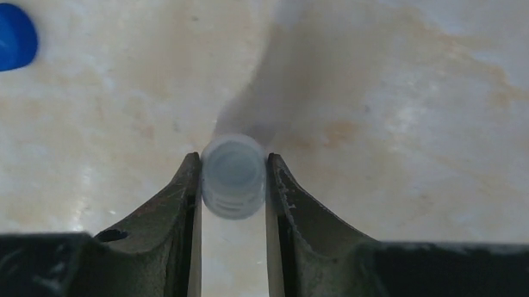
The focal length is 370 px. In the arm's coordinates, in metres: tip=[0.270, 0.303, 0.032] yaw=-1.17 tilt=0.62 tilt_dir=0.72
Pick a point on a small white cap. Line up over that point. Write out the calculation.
Small white cap: at (233, 177)
Spot straight below the gripper: (238, 160)
Error right in the image ≈ 0.000 m
Error up in the image ≈ -0.003 m
Image right, in the arm's axes = (cos(yaw), sin(yaw)) = (cos(-1.17), sin(-1.17)) = (0.390, -0.921)
Image up, in the arm's axes = (-sin(yaw), cos(yaw)) = (0.921, 0.390)
Move = error right × image right + error up × image up = 0.000 × (0.390, -0.921) + (-0.003) × (0.921, 0.390) = (-0.003, -0.001) m
New position = tip + move = (0.270, 0.303) + (-0.003, -0.001) = (0.267, 0.302) m
Length of the move = √((-0.003)² + (-0.001)²) = 0.003 m
Lined up already (within 0.02 m)? 0.003 < 0.02, so yes
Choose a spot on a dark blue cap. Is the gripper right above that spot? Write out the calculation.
Dark blue cap: at (1, 36)
Spot straight below the gripper: (238, 160)
Error right in the image ≈ -0.107 m
Error up in the image ≈ 0.047 m
Image right, in the arm's axes = (cos(yaw), sin(yaw)) = (cos(-1.17), sin(-1.17)) = (0.390, -0.921)
Image up, in the arm's axes = (-sin(yaw), cos(yaw)) = (0.921, 0.390)
Move = error right × image right + error up × image up = -0.107 × (0.390, -0.921) + 0.047 × (0.921, 0.390) = (0.002, 0.117) m
New position = tip + move = (0.270, 0.303) + (0.002, 0.117) = (0.272, 0.420) m
Length of the move = √(0.002² + 0.117²) = 0.117 m
Lined up (within 0.02 m)? 0.117 ≥ 0.02, so no
